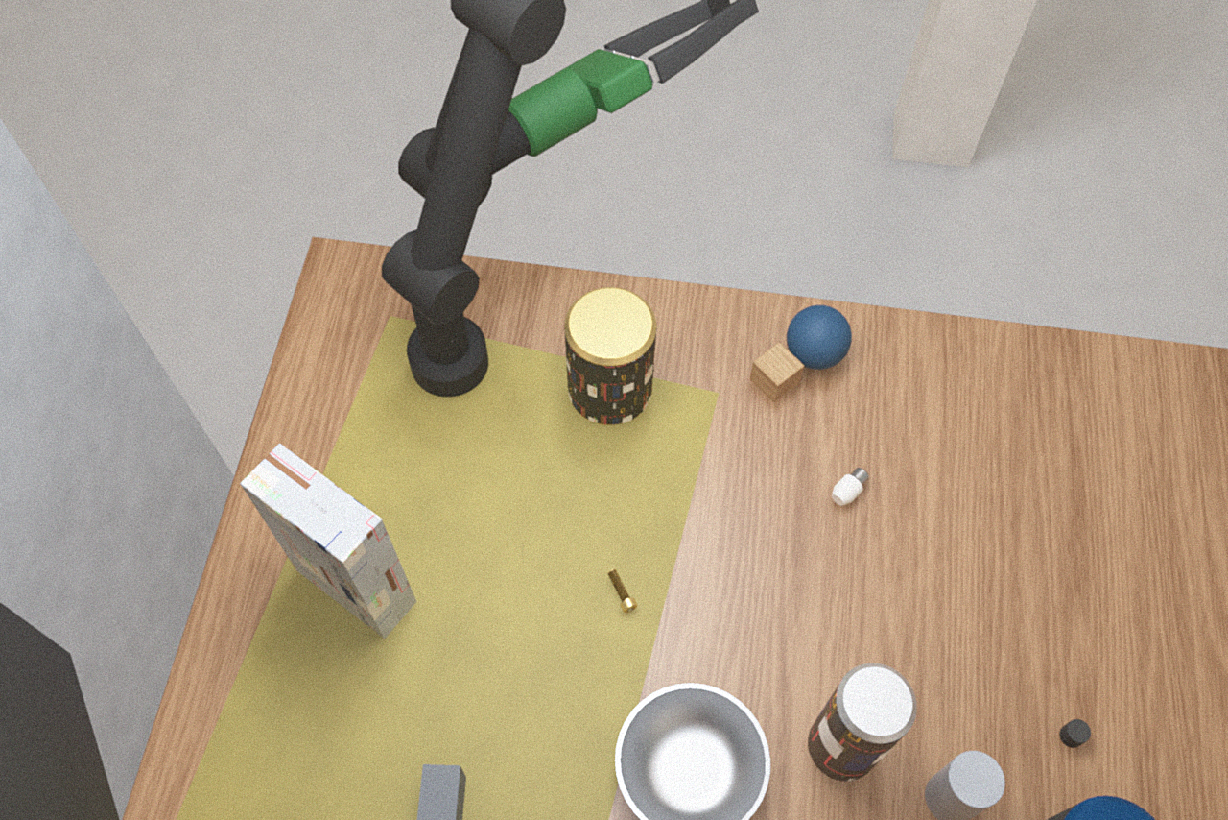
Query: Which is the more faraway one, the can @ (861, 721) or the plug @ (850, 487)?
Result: the plug
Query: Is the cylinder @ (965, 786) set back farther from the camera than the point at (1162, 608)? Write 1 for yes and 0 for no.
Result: 0
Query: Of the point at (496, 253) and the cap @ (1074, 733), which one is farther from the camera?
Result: the point at (496, 253)
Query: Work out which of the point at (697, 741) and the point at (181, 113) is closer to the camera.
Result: the point at (697, 741)
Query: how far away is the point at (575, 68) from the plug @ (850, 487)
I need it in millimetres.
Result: 422 millimeters
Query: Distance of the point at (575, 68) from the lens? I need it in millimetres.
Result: 1002 millimeters
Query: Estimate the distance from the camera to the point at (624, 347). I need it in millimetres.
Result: 929 millimeters
